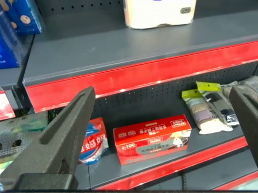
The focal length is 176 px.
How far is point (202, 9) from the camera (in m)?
0.470
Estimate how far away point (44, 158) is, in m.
0.073
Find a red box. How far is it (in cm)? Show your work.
Location: (151, 138)
Opposite edges: (115, 147), (191, 128)
Size in pixels = √((191 − 115)² + (147 − 128)²) = 78 px
True size ≈ 23.1 cm
Distance = focal length × true size / size in pixels = 176 × 23.1 / 78 = 52.1 cm
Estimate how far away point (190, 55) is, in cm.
30.0
